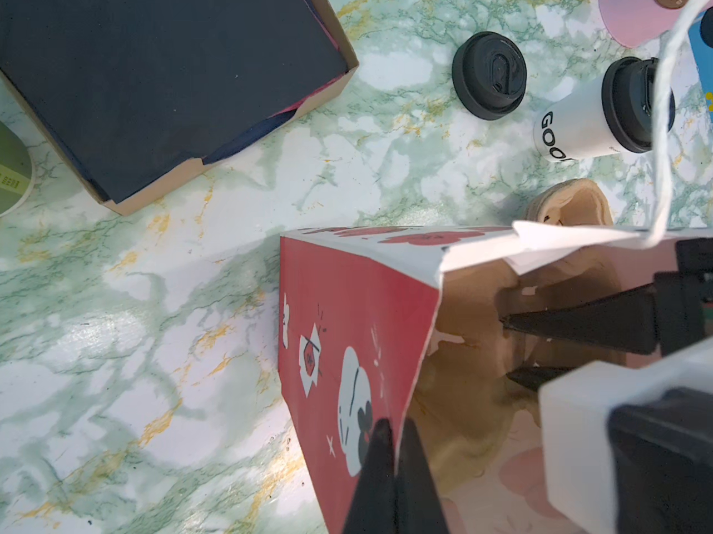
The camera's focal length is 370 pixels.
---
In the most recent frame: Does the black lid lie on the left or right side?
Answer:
right
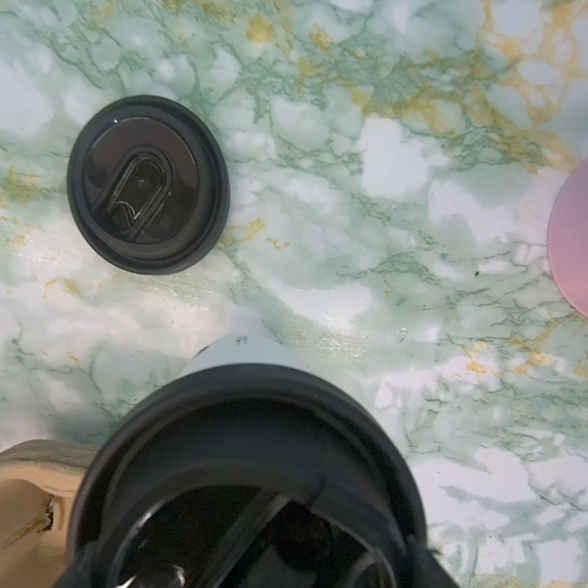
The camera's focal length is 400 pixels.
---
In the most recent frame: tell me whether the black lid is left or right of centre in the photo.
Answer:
left
